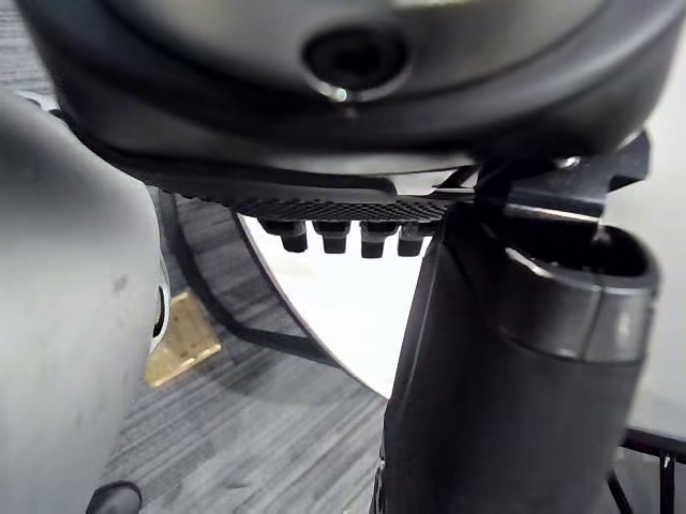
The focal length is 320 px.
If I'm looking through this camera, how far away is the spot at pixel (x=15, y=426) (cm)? approx. 11.1 cm
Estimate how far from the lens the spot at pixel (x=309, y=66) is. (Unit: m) approx. 0.048 m
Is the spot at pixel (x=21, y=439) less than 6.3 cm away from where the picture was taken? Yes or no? no
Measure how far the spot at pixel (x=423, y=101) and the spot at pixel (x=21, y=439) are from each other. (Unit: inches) approx. 6.7 in
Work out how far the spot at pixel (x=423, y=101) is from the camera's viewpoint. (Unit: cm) approx. 4.8 cm
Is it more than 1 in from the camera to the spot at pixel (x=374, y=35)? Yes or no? yes
